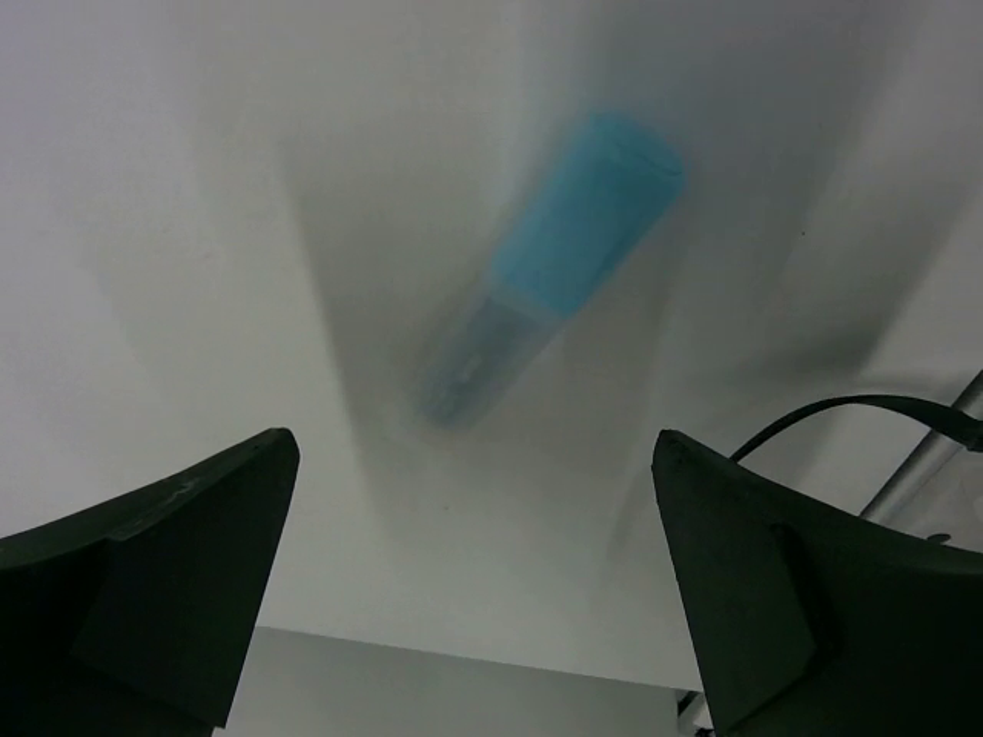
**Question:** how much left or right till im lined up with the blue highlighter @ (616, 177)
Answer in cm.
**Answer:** Right: 3.1 centimetres

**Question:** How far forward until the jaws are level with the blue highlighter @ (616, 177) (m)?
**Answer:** 0.027 metres

